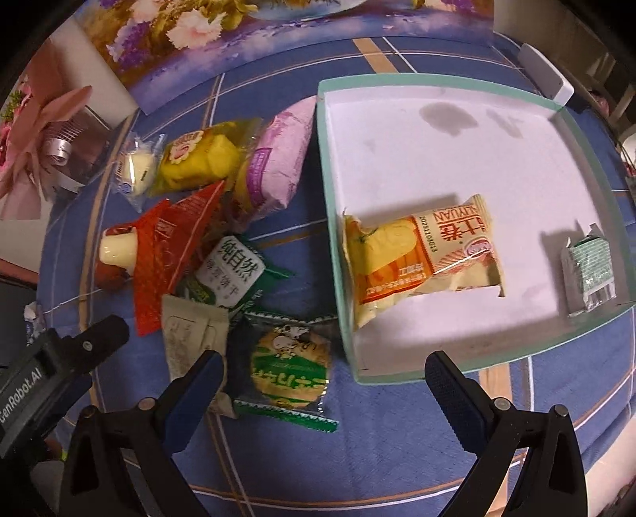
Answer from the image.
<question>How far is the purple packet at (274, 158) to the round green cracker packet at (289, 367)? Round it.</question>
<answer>approx. 13 cm</answer>
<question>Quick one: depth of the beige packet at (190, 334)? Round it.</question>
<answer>approx. 14 cm</answer>
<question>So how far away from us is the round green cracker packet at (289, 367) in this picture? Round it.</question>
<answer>approx. 13 cm</answer>
